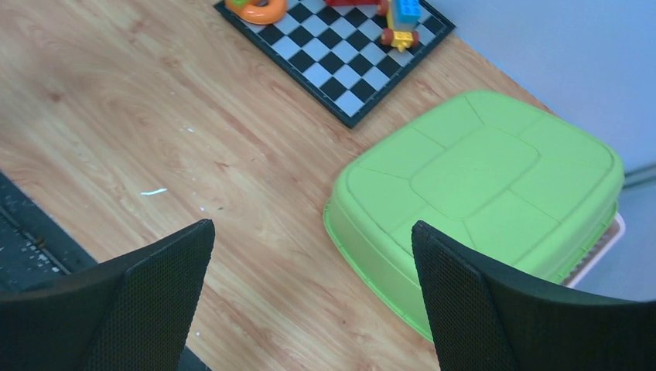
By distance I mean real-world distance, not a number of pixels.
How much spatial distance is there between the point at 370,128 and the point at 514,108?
0.21 metres

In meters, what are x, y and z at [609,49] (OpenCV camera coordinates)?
(0.435, -0.205, 0.505)

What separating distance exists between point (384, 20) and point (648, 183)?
1.807 feet

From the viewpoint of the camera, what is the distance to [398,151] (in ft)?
1.45

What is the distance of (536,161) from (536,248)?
0.12m

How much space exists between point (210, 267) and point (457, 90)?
20.31 inches

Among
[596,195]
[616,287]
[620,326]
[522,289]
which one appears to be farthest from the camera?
[616,287]

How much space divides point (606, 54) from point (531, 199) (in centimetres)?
33.4

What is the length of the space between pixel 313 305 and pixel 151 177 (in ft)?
0.96

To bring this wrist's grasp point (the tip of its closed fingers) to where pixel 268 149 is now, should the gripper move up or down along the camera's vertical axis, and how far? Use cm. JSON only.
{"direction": "up", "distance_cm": 7.2}

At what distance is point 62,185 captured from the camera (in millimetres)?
451

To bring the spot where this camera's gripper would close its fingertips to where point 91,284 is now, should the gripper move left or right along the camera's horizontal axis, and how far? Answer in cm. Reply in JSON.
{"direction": "left", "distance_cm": 4.8}

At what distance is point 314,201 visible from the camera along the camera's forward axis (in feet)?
1.65

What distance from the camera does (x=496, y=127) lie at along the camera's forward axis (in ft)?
1.47

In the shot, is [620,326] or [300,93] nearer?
[620,326]

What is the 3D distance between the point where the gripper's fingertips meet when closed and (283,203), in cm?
34.9

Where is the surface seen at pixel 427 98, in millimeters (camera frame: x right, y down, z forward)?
(183, -152, 594)

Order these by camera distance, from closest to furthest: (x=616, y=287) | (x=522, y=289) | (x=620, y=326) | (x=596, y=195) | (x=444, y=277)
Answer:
(x=620, y=326) < (x=522, y=289) < (x=444, y=277) < (x=596, y=195) < (x=616, y=287)

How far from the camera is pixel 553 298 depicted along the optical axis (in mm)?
64

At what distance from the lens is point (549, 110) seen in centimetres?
63.1

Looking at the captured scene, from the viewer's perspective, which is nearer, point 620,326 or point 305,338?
point 620,326

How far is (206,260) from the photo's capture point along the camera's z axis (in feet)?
0.47

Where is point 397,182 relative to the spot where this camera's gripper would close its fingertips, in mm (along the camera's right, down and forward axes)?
(94, -21, 257)

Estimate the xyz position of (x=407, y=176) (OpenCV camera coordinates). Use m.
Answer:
(0.101, -0.009, 0.411)

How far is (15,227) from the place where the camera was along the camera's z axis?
42.7cm

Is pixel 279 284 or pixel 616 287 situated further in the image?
pixel 616 287

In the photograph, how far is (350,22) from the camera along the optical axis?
59.1 centimetres
